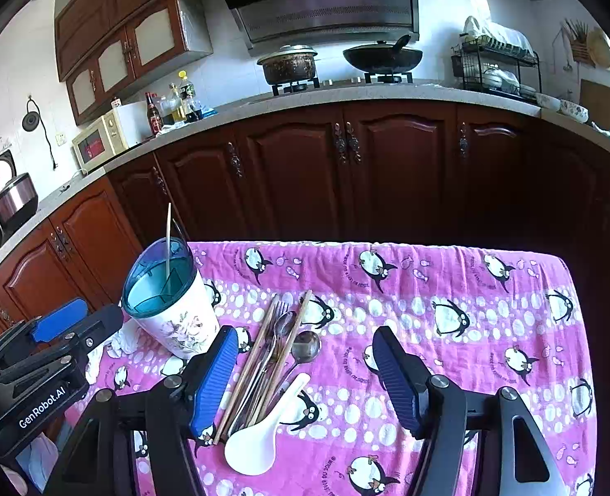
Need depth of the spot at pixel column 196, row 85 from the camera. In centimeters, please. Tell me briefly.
121.1 cm from the camera.

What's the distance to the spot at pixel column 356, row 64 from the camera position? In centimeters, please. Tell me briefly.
Looks like 84.4 cm.

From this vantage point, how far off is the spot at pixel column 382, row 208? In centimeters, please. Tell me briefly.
Its depth is about 93.9 cm.

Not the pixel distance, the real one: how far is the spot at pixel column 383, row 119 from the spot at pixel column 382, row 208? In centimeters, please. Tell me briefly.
Approximately 33.9 cm.

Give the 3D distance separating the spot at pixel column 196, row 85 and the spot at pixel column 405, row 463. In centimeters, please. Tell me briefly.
175.9 cm or so.

